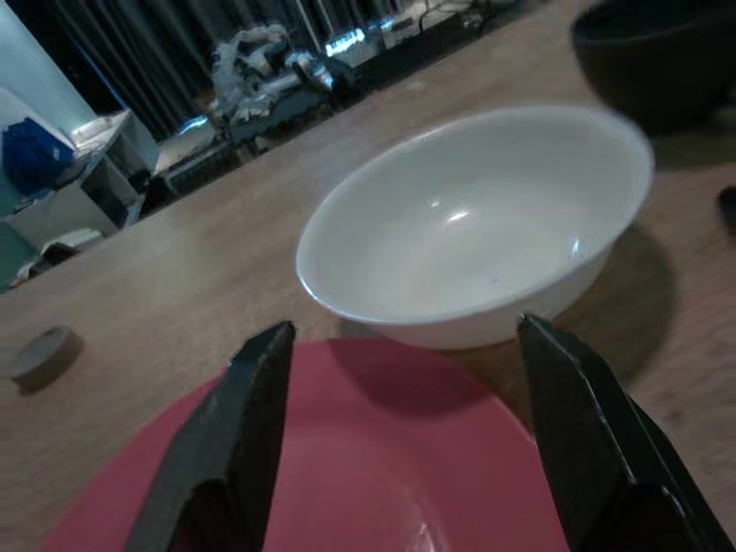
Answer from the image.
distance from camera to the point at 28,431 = 29 cm
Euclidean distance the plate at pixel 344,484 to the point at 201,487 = 11 cm
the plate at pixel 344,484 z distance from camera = 17 cm
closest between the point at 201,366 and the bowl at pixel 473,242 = the bowl at pixel 473,242
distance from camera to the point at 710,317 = 16 cm
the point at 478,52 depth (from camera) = 48 cm
